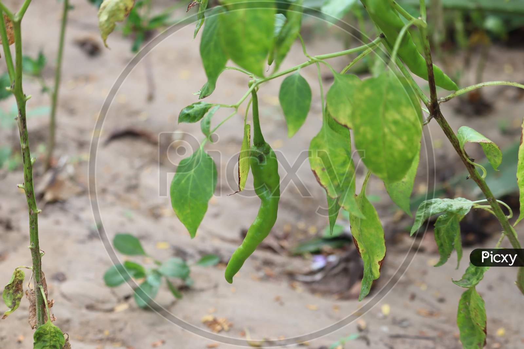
1. The green chili pepper at (263, 191) — how wide is it in reality? Answer in millimetres. Number only.
13
2. Depth estimate for the leaf with brown edge at (368, 241), please. Answer in millimetres. Number only.
322
3. How far is the small green seedling at (151, 272) away from the green chili pepper at (263, 191)? Answer in millimetres. Number only.
218
4. How long do you think the leaf with brown edge at (368, 241) is? Answer in millimetres. Number only.
63
